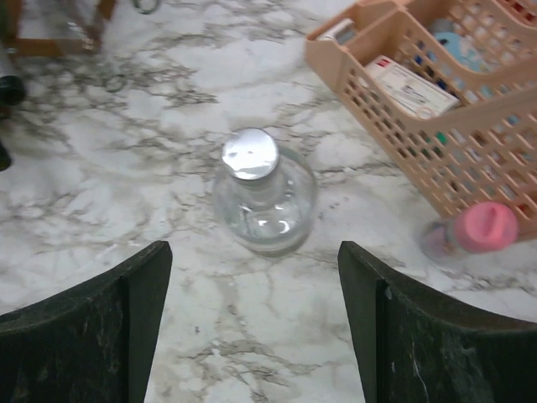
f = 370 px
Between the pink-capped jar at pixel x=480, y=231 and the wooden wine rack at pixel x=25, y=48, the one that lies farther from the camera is the wooden wine rack.
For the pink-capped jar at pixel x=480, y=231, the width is 3.8 centimetres.
